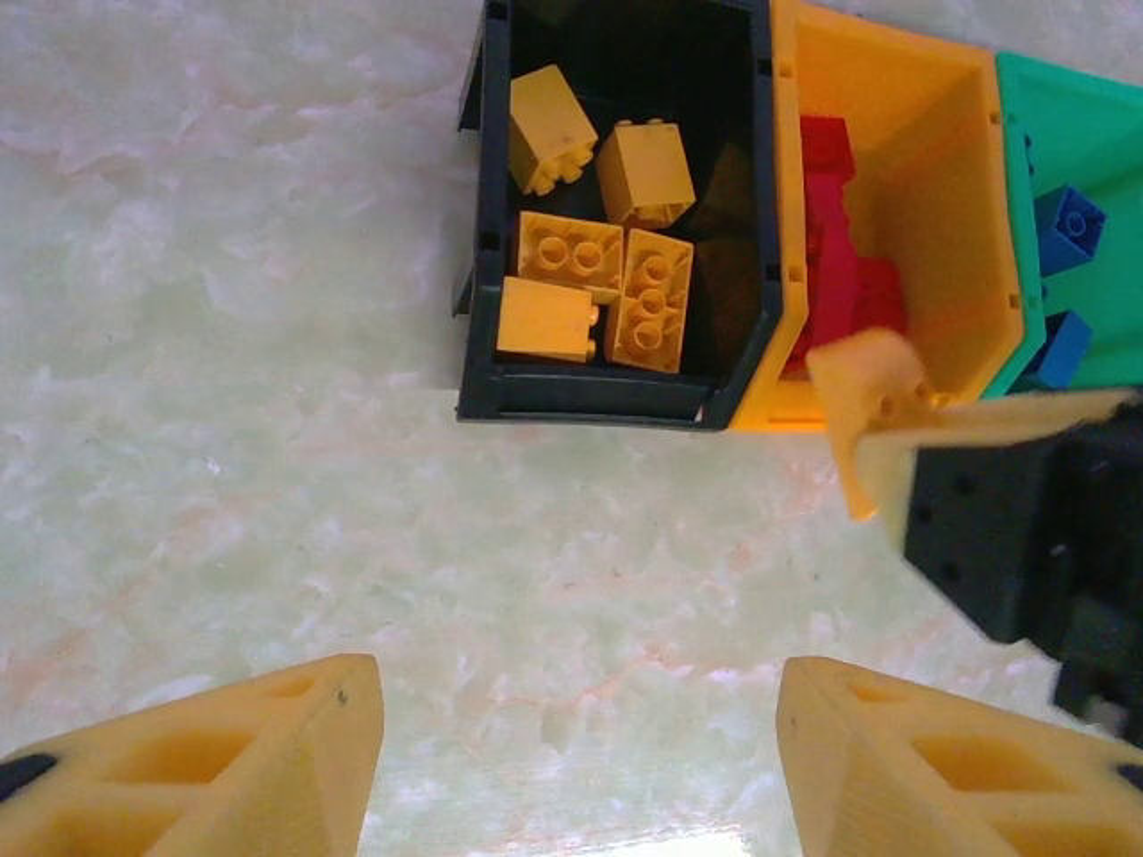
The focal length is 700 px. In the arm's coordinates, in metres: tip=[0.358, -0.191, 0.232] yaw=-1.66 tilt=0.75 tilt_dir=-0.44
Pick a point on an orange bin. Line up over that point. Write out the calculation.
Orange bin: at (911, 125)
Going straight down, the gripper lands at: (426, 584)
Gap right in the image ≈ 0.229 m
Gap up in the image ≈ 0.234 m
Image right, in the arm's axes = (cos(yaw), sin(yaw)) = (cos(-1.66), sin(-1.66)) = (-0.089, -0.996)
Image up, in the arm's axes = (-sin(yaw), cos(yaw)) = (0.996, -0.089)
Move = gap right * image right + gap up * image up = 0.229 * (-0.089, -0.996) + 0.234 * (0.996, -0.089) = (0.213, -0.249) m
Target = tip + move = (0.358, -0.191) + (0.213, -0.249) = (0.571, -0.440) m
Length of the move = sqrt(0.213^2 + (-0.249)^2) = 0.328 m
Lined up before the move (within 0.02 m)? 0.328 >= 0.02, so no
